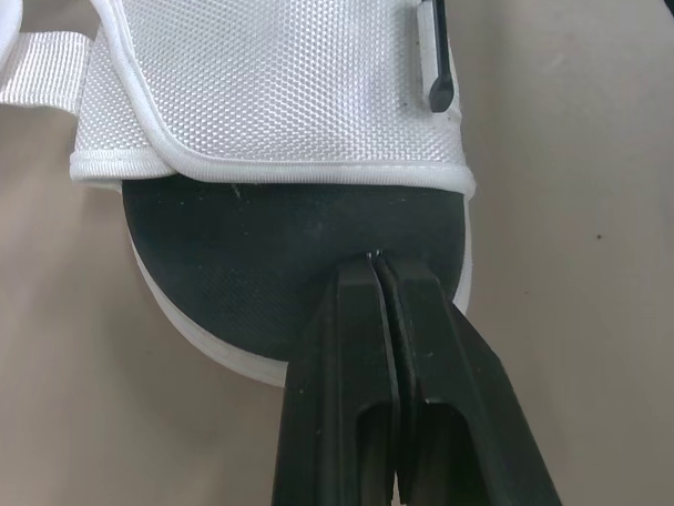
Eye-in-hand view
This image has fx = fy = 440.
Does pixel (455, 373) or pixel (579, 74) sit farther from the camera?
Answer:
The more distant is pixel (579, 74).
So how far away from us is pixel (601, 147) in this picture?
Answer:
Pixel (601, 147) sits about 5.8 inches away.
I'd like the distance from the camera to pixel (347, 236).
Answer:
The depth is 3.9 inches.
